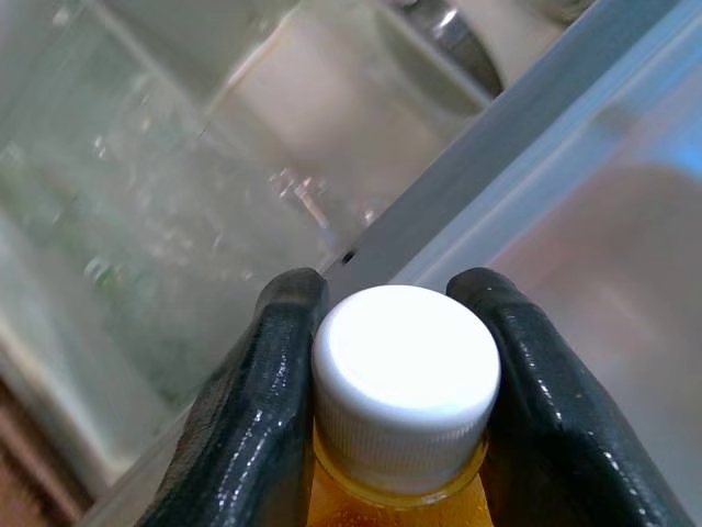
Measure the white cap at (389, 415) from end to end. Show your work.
Actual size ≈ 3.1 cm
Edges: (367, 484), (431, 291)
Size in the image = sqrt((431 - 367)^2 + (484 - 291)^2) = 203 px
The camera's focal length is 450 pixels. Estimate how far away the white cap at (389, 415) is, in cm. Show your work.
Depth = focal length * actual size / size in the image = 450 * 3.1 / 203 = 6.9 cm
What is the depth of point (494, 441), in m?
0.066
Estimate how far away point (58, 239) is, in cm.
45.6
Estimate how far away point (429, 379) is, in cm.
6.2
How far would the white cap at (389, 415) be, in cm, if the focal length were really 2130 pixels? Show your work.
Depth = focal length * actual size / size in the image = 2130 * 3.1 / 203 = 32.5 cm
